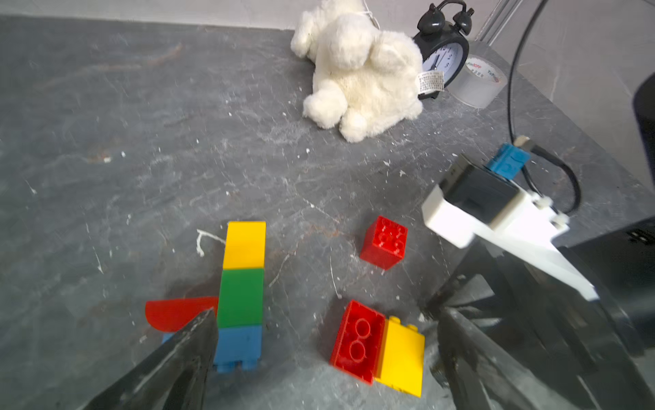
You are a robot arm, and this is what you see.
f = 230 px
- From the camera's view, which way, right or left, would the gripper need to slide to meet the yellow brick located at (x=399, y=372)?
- right
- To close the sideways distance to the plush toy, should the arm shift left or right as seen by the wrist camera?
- right
